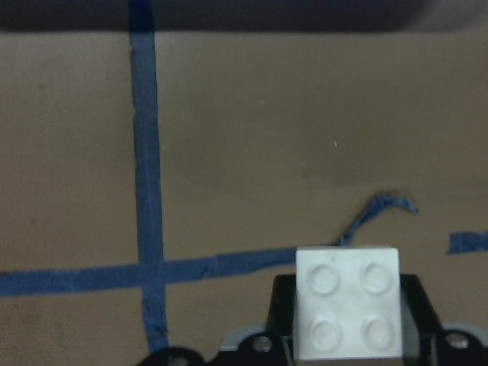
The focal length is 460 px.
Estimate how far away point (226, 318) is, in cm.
20.0
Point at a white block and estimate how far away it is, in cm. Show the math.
Position in the image: (348, 286)
Endpoints: (296, 303), (400, 303)
Apparent span = 400 - 296 = 104 px
Physical span ~ 3.1 cm
Depth = focal length * physical span / apparent span = 460 * 3.1 / 104 = 13.7 cm
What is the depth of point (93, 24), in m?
0.196
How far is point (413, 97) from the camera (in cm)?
22.0
